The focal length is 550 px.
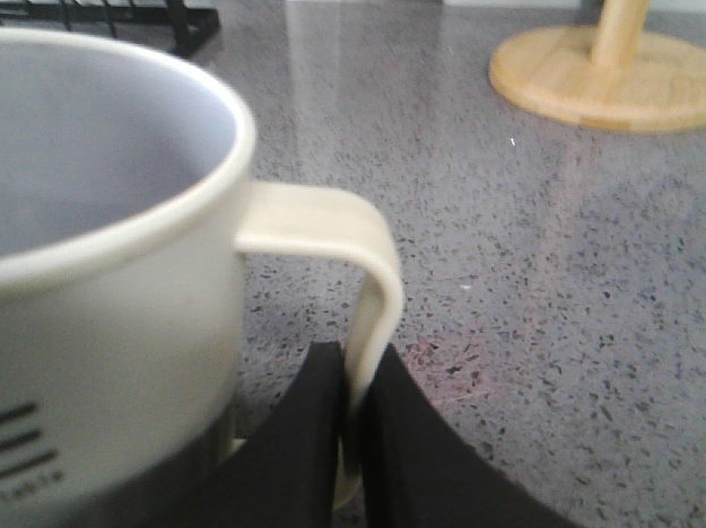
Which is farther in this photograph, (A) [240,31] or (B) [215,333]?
(A) [240,31]

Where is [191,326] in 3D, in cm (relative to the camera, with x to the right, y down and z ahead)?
(-2.2, 0.9, 7.8)

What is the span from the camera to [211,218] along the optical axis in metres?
0.072

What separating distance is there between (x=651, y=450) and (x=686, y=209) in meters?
0.118

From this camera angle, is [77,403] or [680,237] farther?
[680,237]

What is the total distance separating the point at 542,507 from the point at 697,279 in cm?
15.5

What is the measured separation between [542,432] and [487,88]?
0.220 metres

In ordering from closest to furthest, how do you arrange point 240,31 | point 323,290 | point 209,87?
point 209,87, point 323,290, point 240,31

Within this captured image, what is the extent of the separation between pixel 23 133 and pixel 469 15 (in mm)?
374

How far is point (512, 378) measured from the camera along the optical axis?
0.511 ft

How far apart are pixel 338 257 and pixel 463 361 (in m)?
0.094

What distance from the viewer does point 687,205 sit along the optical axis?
218mm

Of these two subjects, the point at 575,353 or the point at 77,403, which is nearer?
the point at 77,403

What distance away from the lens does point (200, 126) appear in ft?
0.313

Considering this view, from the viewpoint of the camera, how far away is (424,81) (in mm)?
318

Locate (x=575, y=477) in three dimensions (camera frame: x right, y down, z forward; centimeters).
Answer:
(5.3, 5.1, 13.3)

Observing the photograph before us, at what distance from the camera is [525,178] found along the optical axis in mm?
236

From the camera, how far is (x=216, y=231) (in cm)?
7.4

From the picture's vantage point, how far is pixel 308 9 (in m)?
0.428

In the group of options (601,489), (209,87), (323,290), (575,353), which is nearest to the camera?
(209,87)

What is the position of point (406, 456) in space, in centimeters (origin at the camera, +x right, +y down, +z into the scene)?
(0.7, 2.6, 7.5)

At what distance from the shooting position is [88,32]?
38.0 cm

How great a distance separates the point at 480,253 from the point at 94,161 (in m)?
0.132
